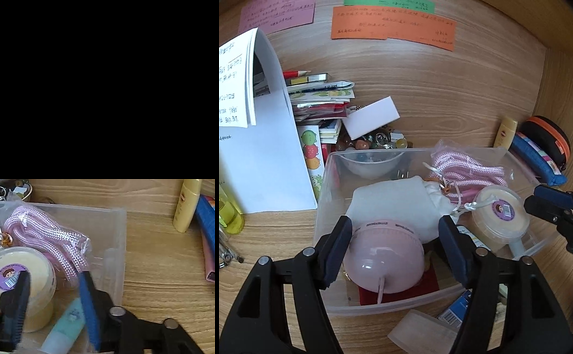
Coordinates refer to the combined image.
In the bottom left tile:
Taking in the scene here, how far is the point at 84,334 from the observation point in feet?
0.575

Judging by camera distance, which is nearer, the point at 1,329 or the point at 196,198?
the point at 1,329

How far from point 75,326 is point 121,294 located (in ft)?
0.222

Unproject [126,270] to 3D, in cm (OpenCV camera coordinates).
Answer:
(2.6, 0.5, 24.6)

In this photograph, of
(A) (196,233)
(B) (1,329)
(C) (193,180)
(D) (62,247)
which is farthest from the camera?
(A) (196,233)

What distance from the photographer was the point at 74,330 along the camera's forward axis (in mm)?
163

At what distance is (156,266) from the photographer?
254mm

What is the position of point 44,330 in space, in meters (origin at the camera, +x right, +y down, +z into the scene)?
(-0.060, 0.068, 0.174)

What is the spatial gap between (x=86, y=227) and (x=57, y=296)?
0.088 meters

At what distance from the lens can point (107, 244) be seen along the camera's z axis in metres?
0.231

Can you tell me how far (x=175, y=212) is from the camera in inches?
13.13

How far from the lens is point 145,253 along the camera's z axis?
10.62 inches

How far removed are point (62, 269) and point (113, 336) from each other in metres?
0.114

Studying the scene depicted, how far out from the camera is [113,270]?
0.465ft

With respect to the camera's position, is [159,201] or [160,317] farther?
[159,201]

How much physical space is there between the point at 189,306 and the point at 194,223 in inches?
7.37

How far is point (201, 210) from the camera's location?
0.862ft
